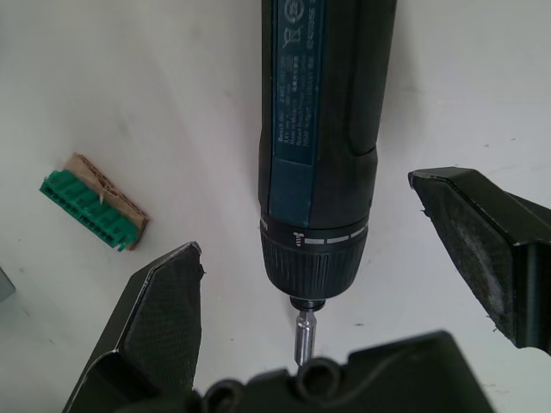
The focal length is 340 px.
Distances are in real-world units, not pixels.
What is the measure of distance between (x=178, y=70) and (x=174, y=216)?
0.210ft

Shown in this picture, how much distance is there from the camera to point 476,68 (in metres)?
0.101

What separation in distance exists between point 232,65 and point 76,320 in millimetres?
185

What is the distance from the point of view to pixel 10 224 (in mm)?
181

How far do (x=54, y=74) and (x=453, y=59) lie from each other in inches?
5.85

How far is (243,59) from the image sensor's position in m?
0.116

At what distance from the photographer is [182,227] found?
15.6cm

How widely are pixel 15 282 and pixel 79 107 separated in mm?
137

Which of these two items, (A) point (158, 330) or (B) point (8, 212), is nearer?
(A) point (158, 330)

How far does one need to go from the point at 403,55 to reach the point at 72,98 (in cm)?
12.9

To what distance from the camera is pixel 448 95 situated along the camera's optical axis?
0.107m

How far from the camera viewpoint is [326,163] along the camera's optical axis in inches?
3.83

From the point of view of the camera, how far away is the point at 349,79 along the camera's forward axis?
0.087 meters

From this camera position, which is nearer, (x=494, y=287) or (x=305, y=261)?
(x=494, y=287)

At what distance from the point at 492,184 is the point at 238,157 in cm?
8.8

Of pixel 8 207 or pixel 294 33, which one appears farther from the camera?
pixel 8 207

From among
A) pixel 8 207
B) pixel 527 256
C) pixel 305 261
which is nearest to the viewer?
pixel 527 256

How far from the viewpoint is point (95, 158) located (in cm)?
14.8

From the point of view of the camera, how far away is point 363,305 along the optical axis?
0.145m

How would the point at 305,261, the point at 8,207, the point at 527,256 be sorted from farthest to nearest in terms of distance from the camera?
1. the point at 8,207
2. the point at 305,261
3. the point at 527,256

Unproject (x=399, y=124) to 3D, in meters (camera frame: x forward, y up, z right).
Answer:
(0.115, 0.028, 0.042)

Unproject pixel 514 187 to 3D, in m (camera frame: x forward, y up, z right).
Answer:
(0.115, 0.006, 0.082)

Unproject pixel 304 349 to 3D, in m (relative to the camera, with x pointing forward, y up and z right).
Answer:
(0.135, -0.059, 0.011)
